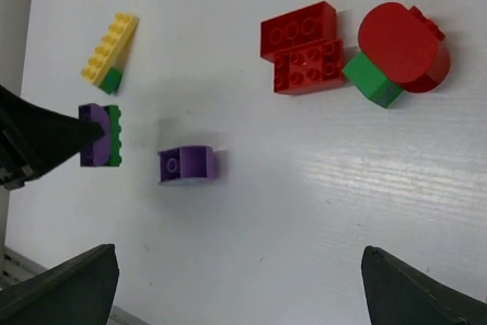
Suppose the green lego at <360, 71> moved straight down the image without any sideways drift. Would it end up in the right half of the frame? Yes
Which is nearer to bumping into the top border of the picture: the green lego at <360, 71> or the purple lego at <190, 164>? The green lego
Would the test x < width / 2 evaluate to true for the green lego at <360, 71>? No
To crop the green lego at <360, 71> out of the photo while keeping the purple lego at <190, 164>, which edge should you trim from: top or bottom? Top
